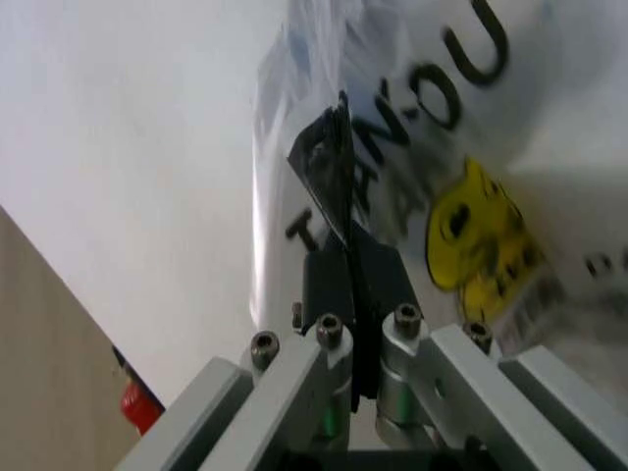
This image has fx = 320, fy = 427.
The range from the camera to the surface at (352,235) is 13 centimeters.
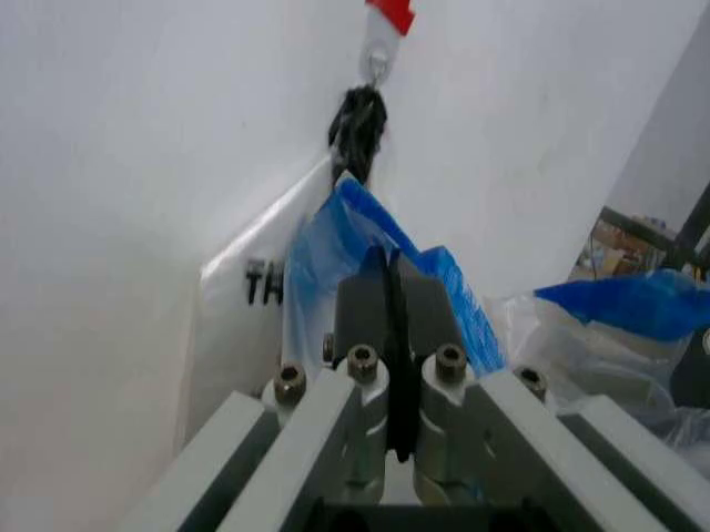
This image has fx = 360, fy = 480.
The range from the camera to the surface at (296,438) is 7 centimeters.
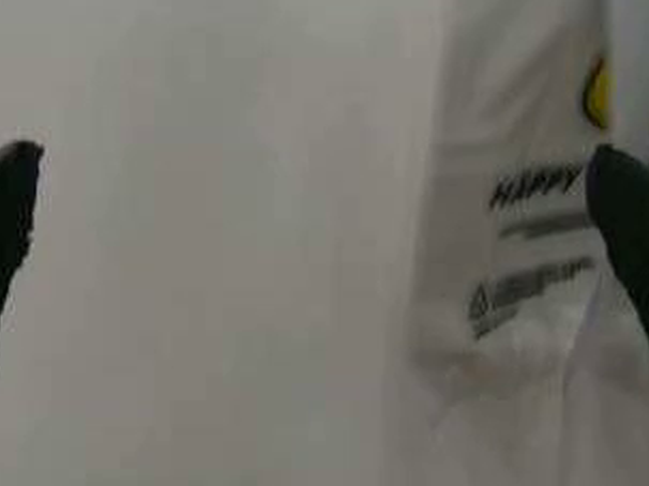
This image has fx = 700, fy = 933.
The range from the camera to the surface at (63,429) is 53 centimeters.
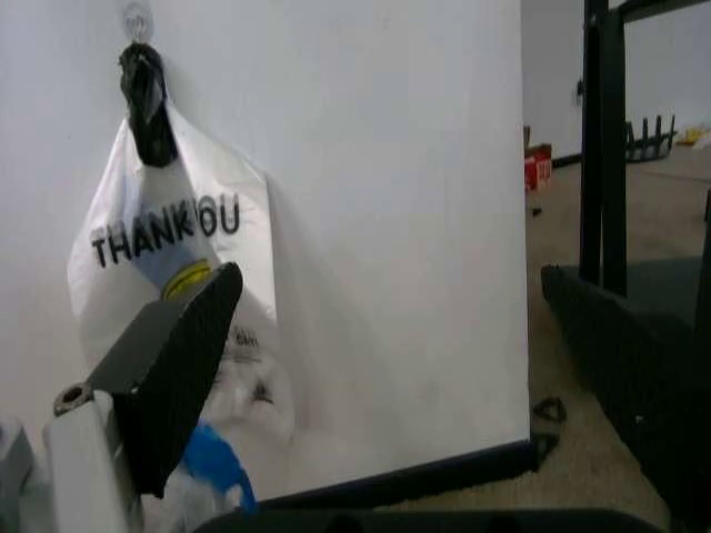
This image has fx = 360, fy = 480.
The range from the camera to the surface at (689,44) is 239 centimeters.
